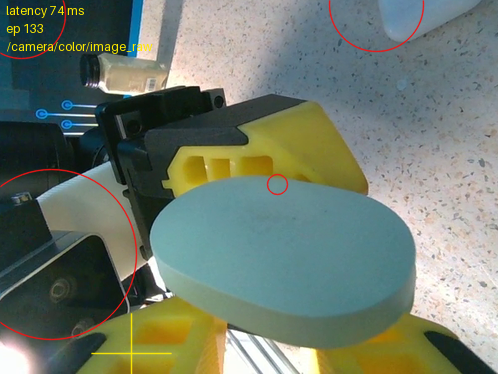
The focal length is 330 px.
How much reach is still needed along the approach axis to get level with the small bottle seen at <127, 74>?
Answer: 38.1 cm
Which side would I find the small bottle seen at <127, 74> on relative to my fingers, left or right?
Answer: Left
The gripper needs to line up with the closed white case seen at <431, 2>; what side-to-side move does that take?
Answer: 9.9 cm to the right
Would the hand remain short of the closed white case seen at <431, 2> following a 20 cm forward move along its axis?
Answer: No
